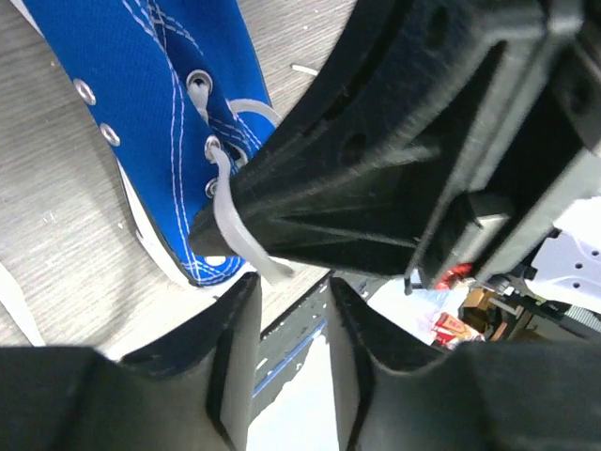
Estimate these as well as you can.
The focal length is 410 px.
(1) From this vantage point, how far off is pixel x=273, y=343?
A. 37.4 centimetres
B. 54.4 centimetres
C. 115.1 centimetres
D. 79.2 centimetres
Solution: A.
(2) For this image, determine the depth of pixel x=277, y=29.
A. 155.2 centimetres
B. 80.6 centimetres
C. 41.9 centimetres
D. 21.7 centimetres
Solution: D.
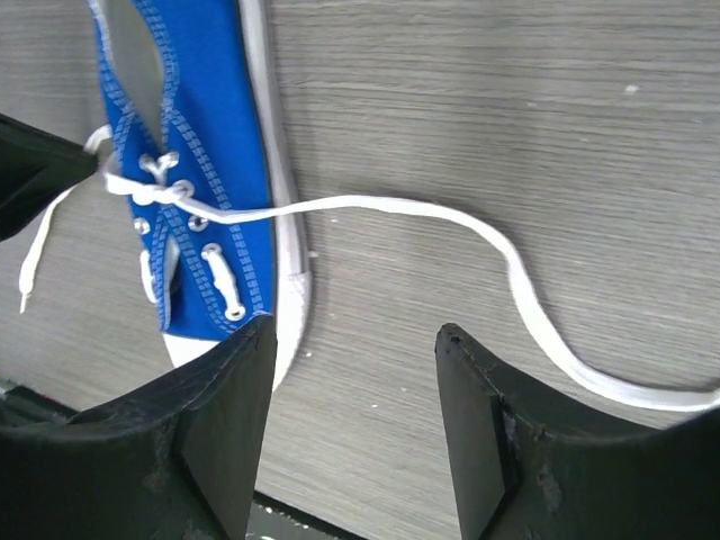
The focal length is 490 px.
(3) From this vantage point, how far off is pixel x=170, y=259?
A. 24.5 centimetres
B. 17.5 centimetres
C. 48.2 centimetres
D. 34.4 centimetres
Solution: A.
(4) For this image, determine the depth of pixel x=530, y=312.
A. 38.1 centimetres
B. 22.6 centimetres
Solution: B.
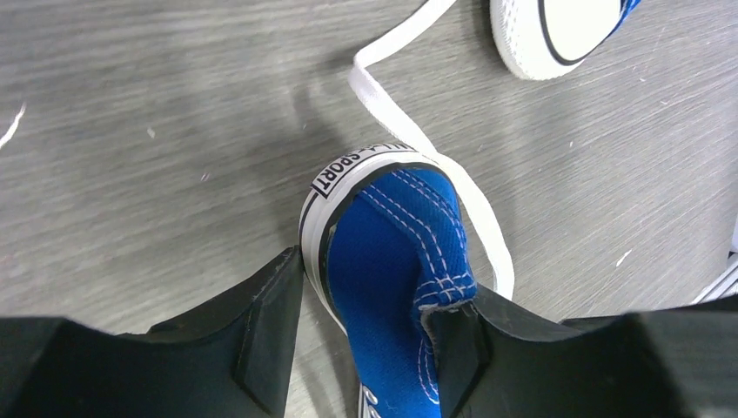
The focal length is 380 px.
(5) From this vantage point, how far off is pixel x=395, y=29?
A. 59.6 centimetres
B. 18.0 centimetres
C. 108.5 centimetres
D. 32.8 centimetres
Solution: B.
(6) For this image, determine the depth of pixel x=350, y=164.
A. 13.8 centimetres
B. 28.6 centimetres
Solution: A.
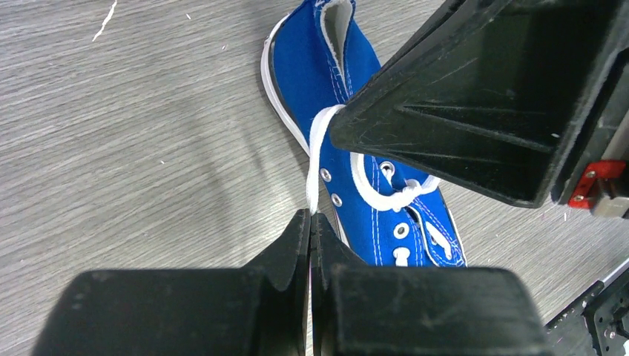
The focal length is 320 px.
(7) From this vantage point, how far off is pixel x=64, y=65?
A. 76.2 centimetres
B. 45.7 centimetres
C. 16.4 centimetres
D. 27.4 centimetres
Solution: C.
(8) For this image, determine the depth of pixel x=126, y=129.
A. 17.7 centimetres
B. 25.1 centimetres
C. 8.8 centimetres
D. 12.5 centimetres
Solution: A.
